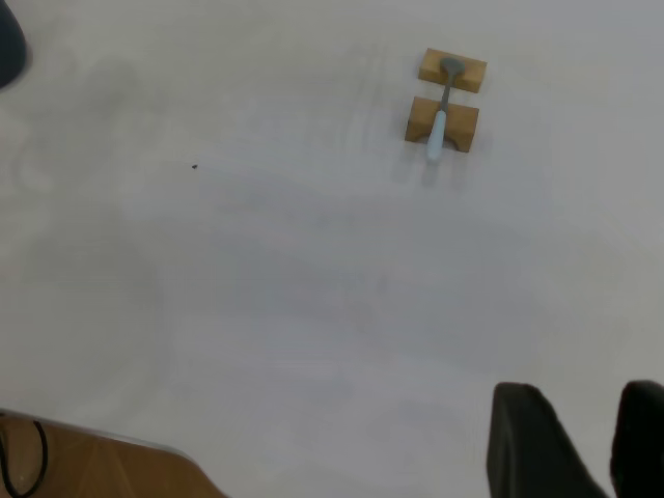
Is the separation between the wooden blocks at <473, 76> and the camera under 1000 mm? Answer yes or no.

yes

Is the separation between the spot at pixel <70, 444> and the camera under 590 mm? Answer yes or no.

yes

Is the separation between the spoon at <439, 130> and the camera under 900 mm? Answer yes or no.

yes

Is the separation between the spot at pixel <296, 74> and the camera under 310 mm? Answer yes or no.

no

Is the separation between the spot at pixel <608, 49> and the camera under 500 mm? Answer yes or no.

no

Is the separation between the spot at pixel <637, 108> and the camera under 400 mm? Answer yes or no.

no

